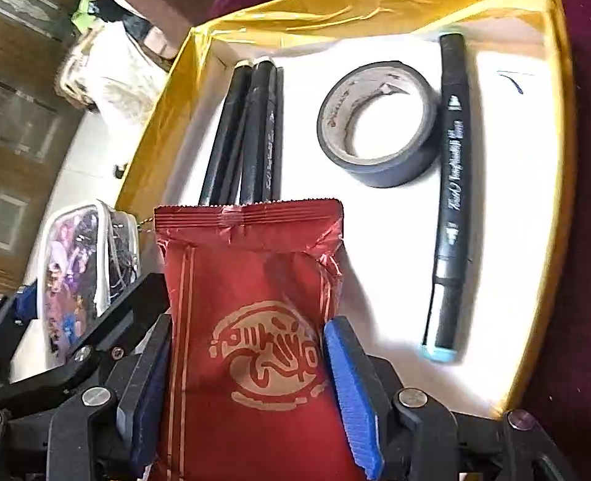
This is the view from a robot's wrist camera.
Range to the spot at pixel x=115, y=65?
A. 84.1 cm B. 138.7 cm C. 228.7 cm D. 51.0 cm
B
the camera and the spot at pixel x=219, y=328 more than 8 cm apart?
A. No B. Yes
B
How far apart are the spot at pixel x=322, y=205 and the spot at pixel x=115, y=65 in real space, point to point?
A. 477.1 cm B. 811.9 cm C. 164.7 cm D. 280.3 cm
C
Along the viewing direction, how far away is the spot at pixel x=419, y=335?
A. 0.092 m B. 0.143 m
B
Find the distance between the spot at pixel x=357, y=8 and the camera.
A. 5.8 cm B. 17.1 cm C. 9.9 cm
B
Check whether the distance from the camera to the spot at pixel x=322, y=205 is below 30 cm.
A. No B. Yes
B
